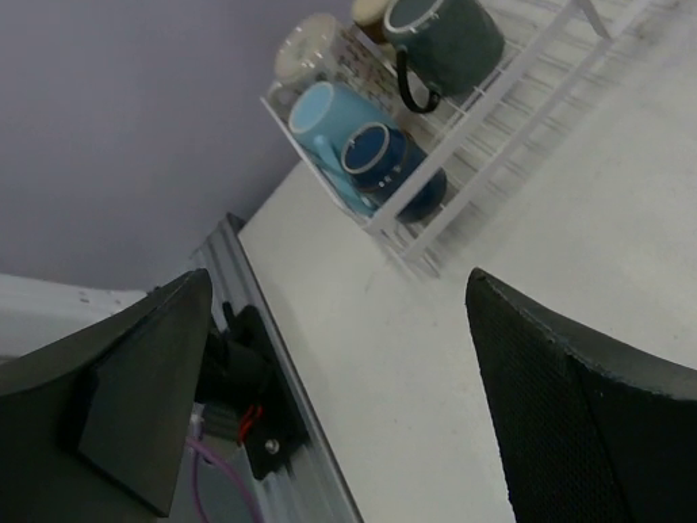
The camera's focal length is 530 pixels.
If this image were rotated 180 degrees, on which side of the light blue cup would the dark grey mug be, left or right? left
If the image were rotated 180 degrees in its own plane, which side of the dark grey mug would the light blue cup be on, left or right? right
